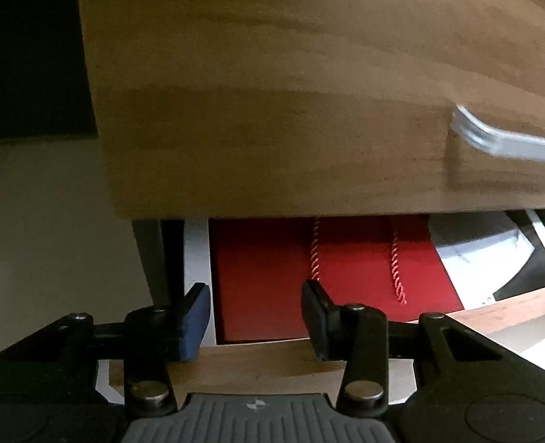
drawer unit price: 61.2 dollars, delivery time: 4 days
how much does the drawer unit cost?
61.2 dollars
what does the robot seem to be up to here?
opening or closing a drawer
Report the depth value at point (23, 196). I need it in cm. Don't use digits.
Fifty-two centimetres
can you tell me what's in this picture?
a black gripper is in front of a wooden drawer unit, with an open drawer holding a flat red item with twisted cords and something white beside it.
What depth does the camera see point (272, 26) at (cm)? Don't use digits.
Twelve centimetres
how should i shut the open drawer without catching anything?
push it in slowly, fingers clear
